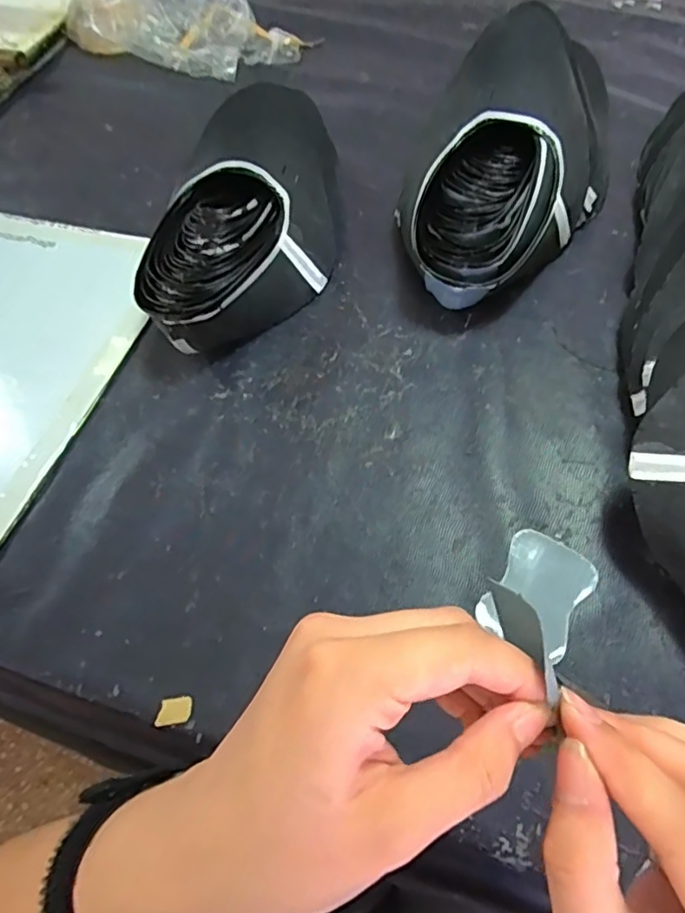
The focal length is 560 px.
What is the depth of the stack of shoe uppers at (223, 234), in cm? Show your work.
Opposite edges: (306, 95), (179, 352)
Actual size ≈ 25.2 cm
Size in the image = √((306 - 179)² + (352 - 95)²) = 287 px
Distance from the camera = focal length × actual size / size in the image = 560 × 25.2 / 287 = 49.2 cm
